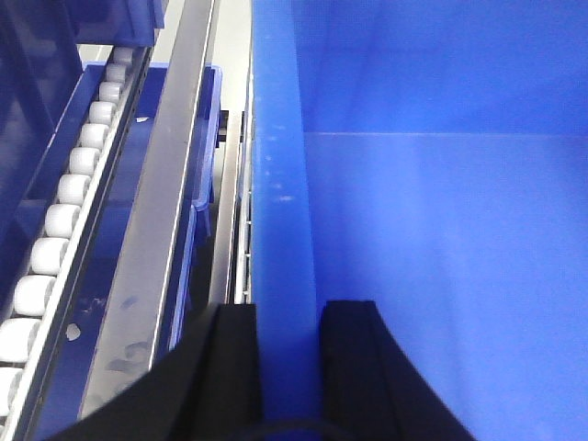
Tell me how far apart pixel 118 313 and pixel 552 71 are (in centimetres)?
32.1

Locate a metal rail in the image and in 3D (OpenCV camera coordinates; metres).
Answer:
(157, 231), at (-0.096, 0.022, 0.345)

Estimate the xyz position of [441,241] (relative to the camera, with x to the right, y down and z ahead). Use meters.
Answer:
(0.100, 0.025, 0.290)

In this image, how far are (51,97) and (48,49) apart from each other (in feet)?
0.138

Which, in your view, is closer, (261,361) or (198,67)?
(261,361)

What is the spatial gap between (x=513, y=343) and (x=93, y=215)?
0.342 meters

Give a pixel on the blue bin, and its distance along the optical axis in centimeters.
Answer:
(441, 231), 29.3 centimeters

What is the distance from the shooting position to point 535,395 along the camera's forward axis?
0.820ft

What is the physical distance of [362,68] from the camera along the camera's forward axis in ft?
0.898

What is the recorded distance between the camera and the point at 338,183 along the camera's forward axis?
0.317 meters

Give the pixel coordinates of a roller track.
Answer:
[55,239]

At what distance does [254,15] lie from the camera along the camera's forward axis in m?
0.157

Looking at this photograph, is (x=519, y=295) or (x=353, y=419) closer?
(x=353, y=419)

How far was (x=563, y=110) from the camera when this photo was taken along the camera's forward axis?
1.062 ft

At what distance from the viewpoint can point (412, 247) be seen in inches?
11.34

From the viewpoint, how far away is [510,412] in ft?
0.796

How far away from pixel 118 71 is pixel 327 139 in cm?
31.5

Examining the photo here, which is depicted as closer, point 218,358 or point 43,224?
point 218,358

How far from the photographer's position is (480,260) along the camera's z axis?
28.6 cm

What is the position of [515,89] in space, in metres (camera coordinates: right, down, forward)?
(0.146, -0.071, 0.289)
